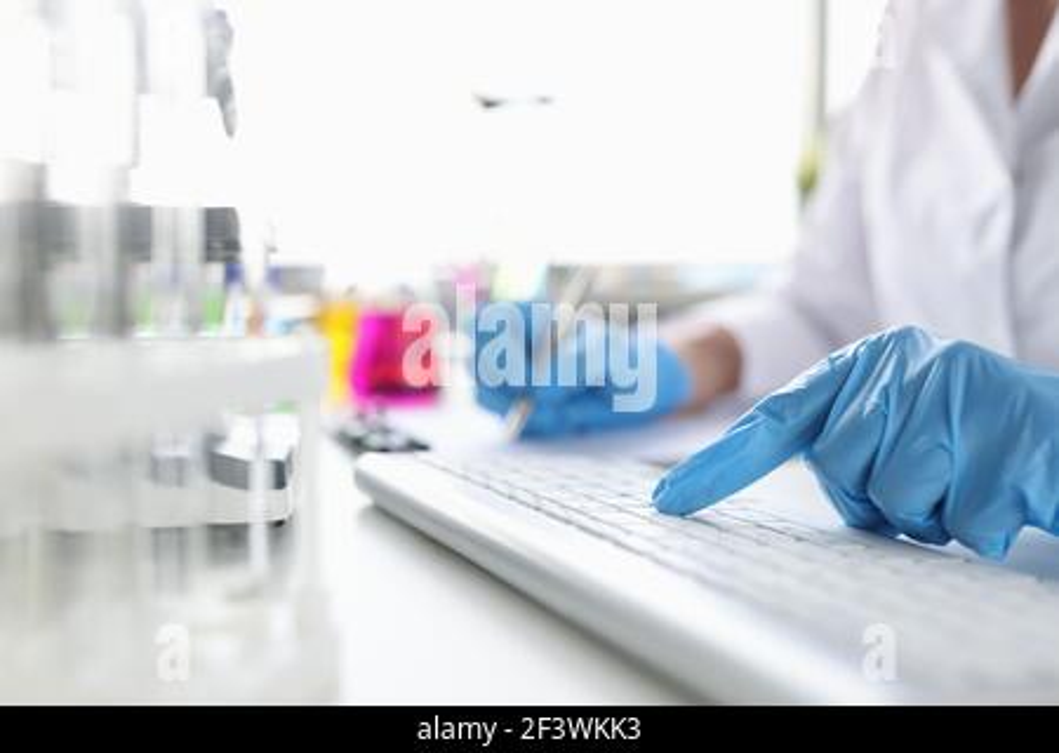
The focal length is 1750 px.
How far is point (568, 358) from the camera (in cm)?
101.1
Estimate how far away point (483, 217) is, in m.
1.383
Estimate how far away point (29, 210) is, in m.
0.592
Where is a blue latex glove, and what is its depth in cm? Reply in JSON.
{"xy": [584, 365], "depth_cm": 101.2}
